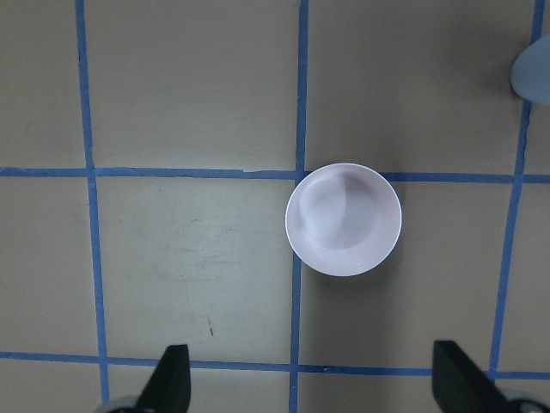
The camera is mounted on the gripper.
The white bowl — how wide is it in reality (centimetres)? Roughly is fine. 12 cm
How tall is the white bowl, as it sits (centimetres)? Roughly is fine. 4 cm
